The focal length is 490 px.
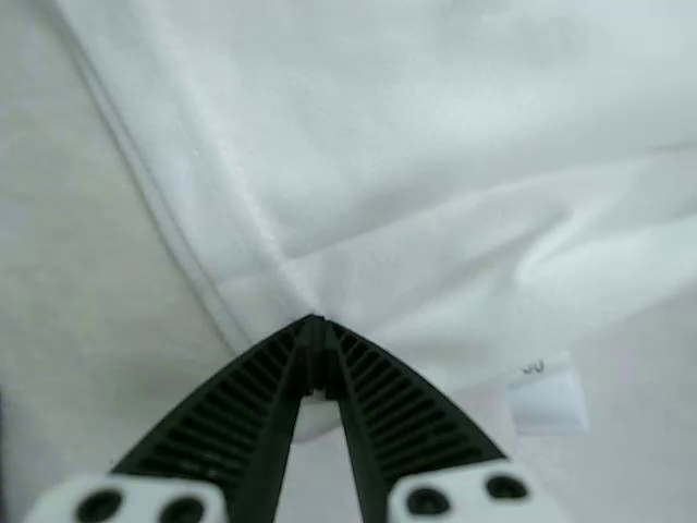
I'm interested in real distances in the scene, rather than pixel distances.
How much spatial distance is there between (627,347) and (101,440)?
141 mm

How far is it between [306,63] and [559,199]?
75mm

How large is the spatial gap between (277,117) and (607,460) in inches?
4.82

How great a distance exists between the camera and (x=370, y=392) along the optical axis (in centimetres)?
11.1

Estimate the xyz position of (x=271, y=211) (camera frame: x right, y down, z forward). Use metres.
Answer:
(-0.021, -0.013, 0.136)

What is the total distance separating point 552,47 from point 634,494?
0.386 feet

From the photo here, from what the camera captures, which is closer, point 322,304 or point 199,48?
point 199,48

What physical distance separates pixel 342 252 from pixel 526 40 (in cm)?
7.2

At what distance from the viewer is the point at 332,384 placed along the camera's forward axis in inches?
5.04

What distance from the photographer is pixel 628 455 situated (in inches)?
5.02

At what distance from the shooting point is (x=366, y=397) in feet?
0.360

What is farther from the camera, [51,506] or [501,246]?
[501,246]

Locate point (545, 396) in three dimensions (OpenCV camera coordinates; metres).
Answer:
(0.051, 0.035, 0.127)

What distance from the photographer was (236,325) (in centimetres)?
13.7

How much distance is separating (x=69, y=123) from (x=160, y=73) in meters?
0.024

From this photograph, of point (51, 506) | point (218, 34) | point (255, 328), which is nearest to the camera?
point (51, 506)

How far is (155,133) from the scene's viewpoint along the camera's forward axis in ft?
0.385

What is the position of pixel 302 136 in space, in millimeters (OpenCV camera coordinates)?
(-12, -31, 125)

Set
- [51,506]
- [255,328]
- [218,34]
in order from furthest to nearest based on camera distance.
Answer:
[255,328] > [218,34] > [51,506]

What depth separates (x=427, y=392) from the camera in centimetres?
10.7

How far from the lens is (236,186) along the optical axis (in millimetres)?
135

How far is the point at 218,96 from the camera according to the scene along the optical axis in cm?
12.0

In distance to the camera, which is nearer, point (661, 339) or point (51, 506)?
point (51, 506)
